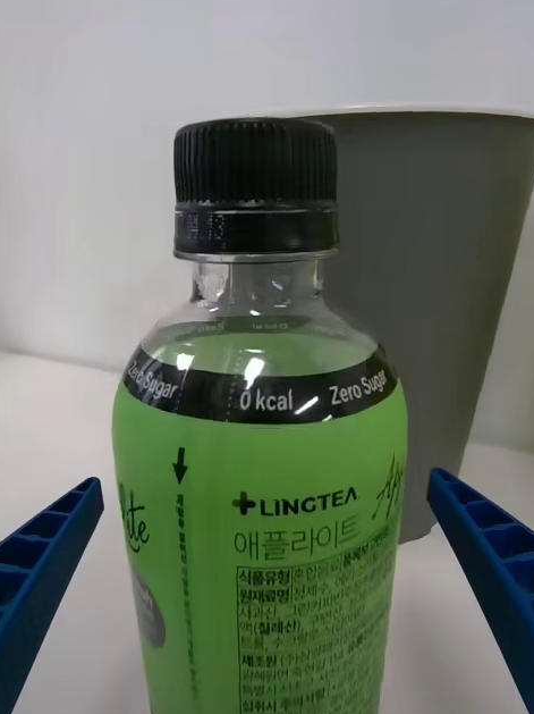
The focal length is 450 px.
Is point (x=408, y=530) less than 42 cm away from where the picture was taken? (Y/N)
Y
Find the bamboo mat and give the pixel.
no bamboo mat in view
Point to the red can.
no red can in this image
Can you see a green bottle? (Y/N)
Y
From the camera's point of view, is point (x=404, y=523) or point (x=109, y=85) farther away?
point (x=109, y=85)
